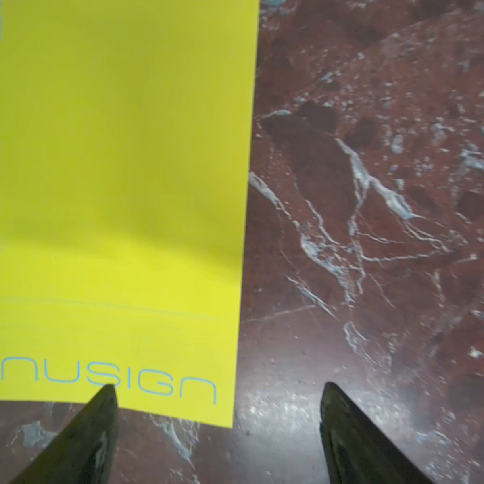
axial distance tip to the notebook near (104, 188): 3.0 inches
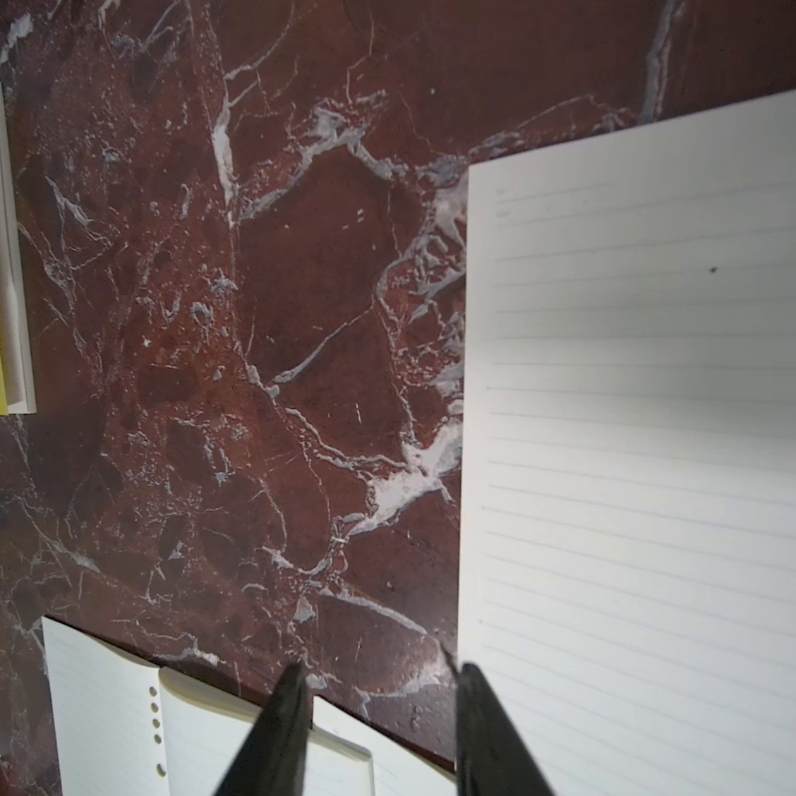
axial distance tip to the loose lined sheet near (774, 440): 1.9 inches
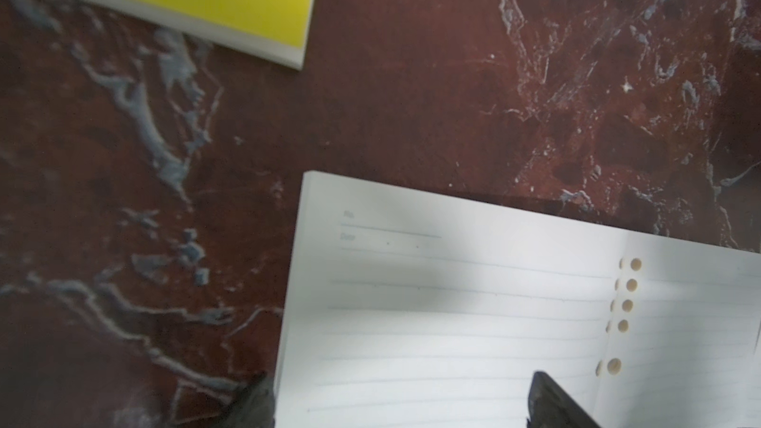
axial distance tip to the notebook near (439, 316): 1.0 inches
